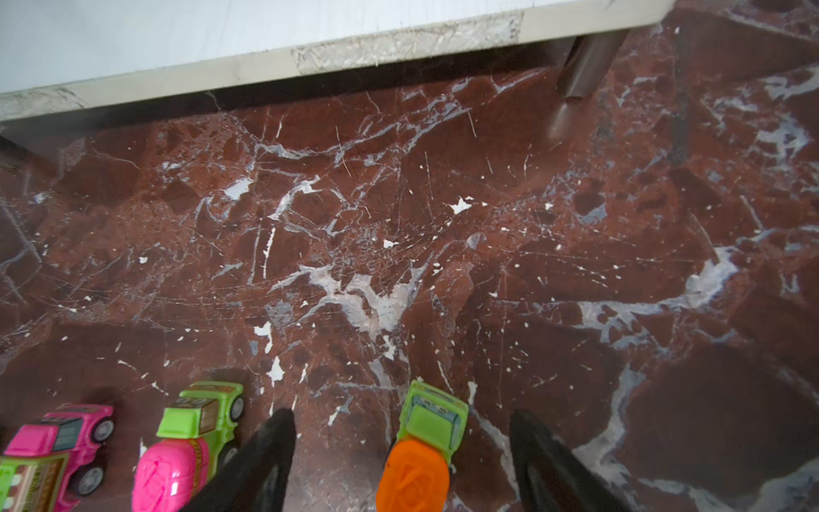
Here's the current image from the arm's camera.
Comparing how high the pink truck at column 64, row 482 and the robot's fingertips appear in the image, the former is lower.
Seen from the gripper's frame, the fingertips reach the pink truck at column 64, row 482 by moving 16.9 cm left, 7.4 cm down and 2.3 cm forward.
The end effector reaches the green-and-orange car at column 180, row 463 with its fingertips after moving 9.6 cm left, 4.7 cm down and 1.6 cm forward.
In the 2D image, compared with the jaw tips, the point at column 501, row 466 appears lower.
